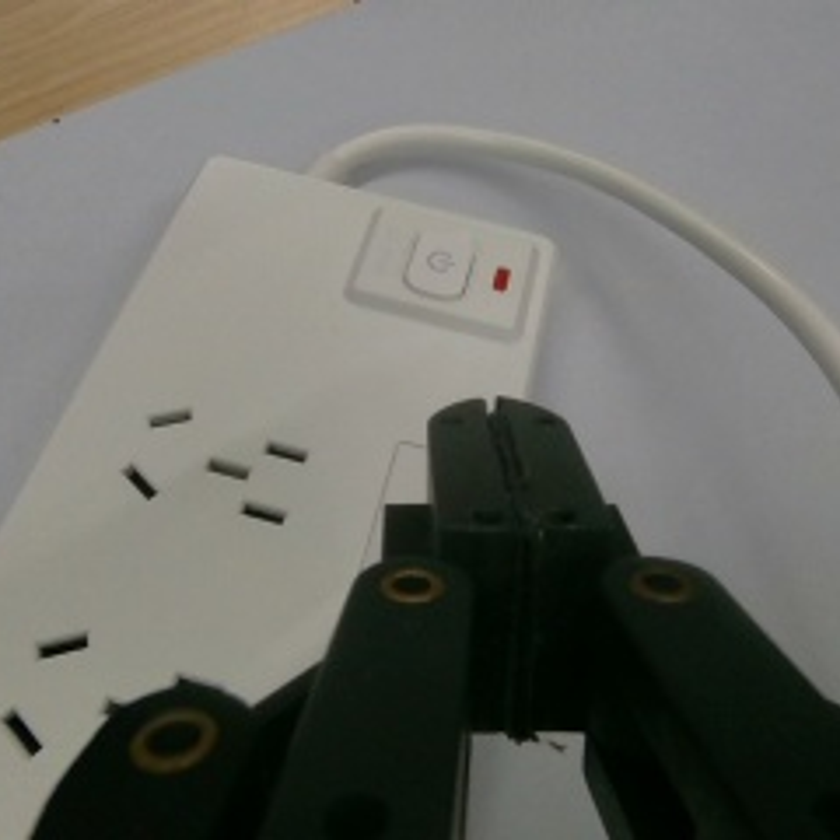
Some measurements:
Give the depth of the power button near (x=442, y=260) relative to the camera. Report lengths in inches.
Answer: Approximately 6.5 in.
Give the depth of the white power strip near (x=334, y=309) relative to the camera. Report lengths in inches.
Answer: Approximately 6.2 in.
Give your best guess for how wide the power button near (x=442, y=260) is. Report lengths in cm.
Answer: Approximately 1.4 cm.
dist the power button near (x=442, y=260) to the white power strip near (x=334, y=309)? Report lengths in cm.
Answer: Approximately 2.6 cm.
